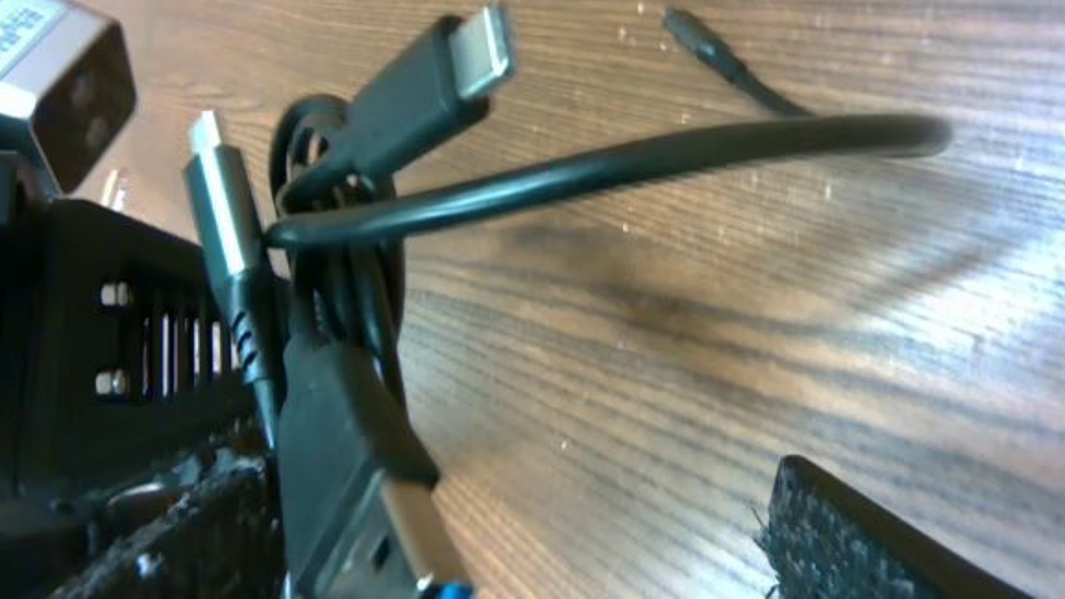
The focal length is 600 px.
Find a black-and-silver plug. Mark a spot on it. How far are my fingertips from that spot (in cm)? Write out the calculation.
Where the fingertips would meet: at (542, 483), depth: about 9.5 cm
Black-and-silver plug: at (239, 267), depth: about 11.8 cm
Forward = object depth - fingertip depth = 11.8 - 9.5 = 2.3 cm
Right of the fingertips: about -6.0 cm
Down from the fingertips: about -3.4 cm
Straight-line distance = sqrt(forward^2 + right^2 + down^2) = sqrt(2.3^2 + (-6.0)^2 + (-3.4)^2) = 7.3 cm
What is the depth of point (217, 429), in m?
0.142
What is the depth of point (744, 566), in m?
0.174
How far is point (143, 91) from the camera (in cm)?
70.6
